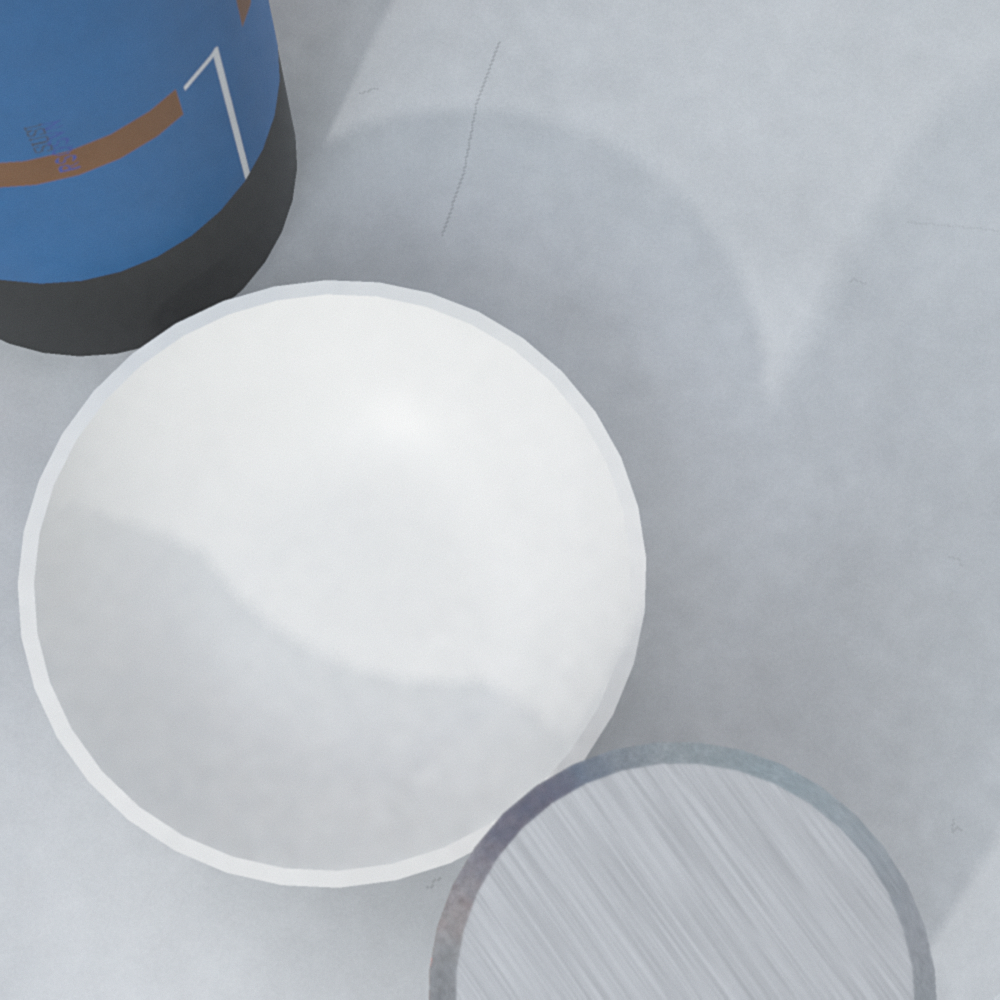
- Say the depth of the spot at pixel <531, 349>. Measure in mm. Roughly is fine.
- The spot at pixel <531, 349> sits about 425mm away.
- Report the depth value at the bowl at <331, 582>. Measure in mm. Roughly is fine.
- 443mm.
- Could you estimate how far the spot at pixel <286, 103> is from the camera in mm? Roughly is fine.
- The spot at pixel <286, 103> sits about 454mm away.
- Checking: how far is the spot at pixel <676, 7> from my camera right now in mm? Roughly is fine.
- The camera is 485mm from the spot at pixel <676, 7>.
